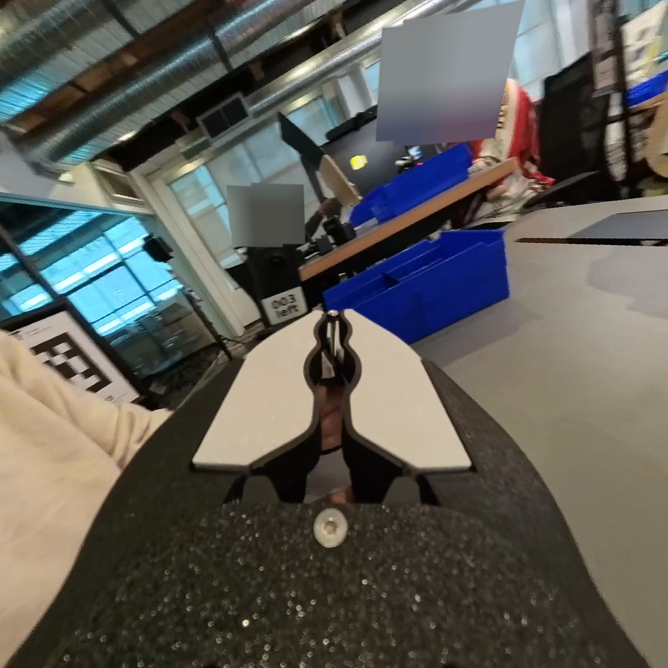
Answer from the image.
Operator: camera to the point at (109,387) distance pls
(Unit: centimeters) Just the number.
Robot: 68.8
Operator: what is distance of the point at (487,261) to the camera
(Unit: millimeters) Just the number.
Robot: 403
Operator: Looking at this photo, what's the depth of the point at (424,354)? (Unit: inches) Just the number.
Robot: 16.1
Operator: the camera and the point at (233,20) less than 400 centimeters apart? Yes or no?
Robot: Yes
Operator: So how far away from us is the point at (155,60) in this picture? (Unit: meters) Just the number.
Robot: 2.458
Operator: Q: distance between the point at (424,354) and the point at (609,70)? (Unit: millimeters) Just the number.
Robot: 1127
